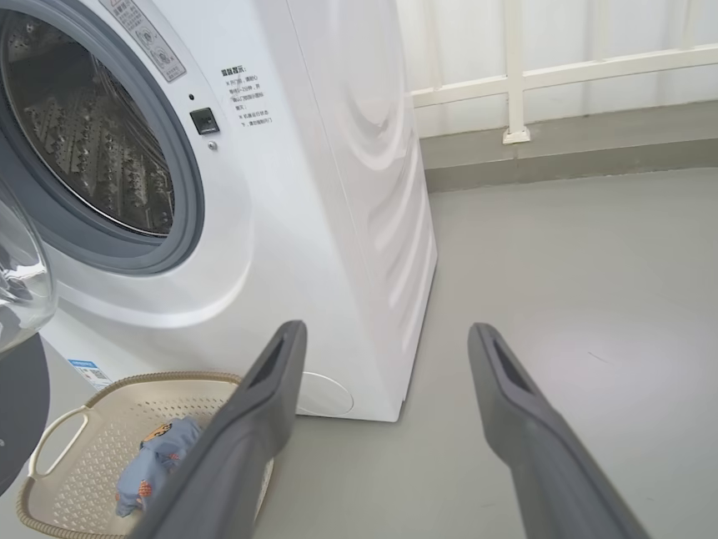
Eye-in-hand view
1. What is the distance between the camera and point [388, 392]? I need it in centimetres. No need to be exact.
about 53 cm
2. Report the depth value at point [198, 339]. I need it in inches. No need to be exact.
about 22 in
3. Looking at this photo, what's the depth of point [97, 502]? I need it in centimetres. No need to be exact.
about 58 cm
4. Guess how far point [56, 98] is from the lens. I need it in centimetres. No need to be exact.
about 58 cm
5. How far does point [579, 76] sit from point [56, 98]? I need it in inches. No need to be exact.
about 42 in
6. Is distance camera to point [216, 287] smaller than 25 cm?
no
